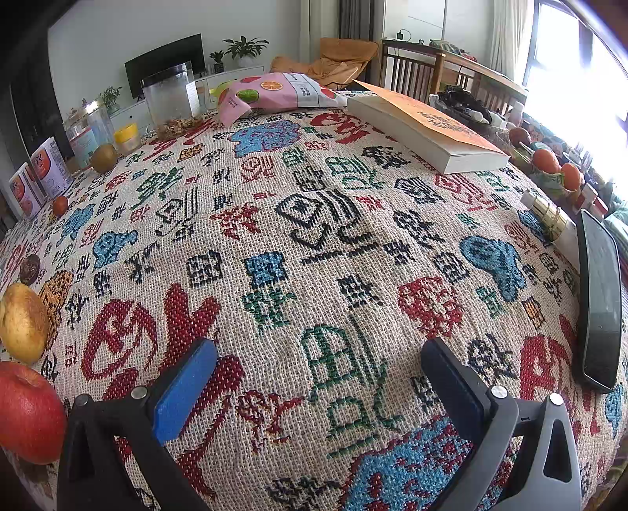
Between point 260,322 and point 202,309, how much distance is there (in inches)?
1.37

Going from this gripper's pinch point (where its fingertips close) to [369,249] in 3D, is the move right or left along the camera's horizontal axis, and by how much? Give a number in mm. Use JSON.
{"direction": "right", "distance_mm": 30}

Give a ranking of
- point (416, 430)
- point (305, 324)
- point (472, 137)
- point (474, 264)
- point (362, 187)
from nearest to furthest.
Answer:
1. point (416, 430)
2. point (305, 324)
3. point (474, 264)
4. point (362, 187)
5. point (472, 137)

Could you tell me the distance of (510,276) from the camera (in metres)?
0.130

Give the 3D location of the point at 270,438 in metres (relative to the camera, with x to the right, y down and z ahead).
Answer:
(-0.020, 0.072, 0.084)

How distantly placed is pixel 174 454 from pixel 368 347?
11.0 cm

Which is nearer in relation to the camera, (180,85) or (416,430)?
(416,430)

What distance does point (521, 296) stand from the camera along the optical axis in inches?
4.76

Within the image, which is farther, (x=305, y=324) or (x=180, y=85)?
(x=180, y=85)

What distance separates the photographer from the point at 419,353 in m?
0.108

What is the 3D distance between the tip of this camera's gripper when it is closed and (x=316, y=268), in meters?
0.039

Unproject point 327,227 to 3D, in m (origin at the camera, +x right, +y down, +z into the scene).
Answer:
(0.006, -0.027, 0.150)

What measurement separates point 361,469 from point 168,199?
23.9cm

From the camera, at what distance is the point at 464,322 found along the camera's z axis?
0.115 meters

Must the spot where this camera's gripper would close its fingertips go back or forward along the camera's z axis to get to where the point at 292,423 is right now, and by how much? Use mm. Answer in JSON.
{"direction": "back", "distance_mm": 40}

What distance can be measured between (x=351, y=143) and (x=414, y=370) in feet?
0.734

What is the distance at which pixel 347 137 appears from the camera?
0.241 m

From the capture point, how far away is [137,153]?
0.267 metres

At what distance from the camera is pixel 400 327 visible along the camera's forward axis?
116 millimetres

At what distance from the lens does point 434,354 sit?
9.2 centimetres

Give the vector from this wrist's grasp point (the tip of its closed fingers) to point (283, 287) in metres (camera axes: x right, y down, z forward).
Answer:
(-0.020, -0.027, 0.000)

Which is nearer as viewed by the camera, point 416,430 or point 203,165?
point 416,430

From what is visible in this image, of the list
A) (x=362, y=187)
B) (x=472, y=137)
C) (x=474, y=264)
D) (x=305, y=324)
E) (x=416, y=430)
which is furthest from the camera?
(x=472, y=137)

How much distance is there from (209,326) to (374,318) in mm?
85

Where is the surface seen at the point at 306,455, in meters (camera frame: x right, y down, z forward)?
(-0.005, 0.078, 0.080)

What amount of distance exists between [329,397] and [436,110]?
0.399 meters

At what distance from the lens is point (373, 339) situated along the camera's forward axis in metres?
0.110
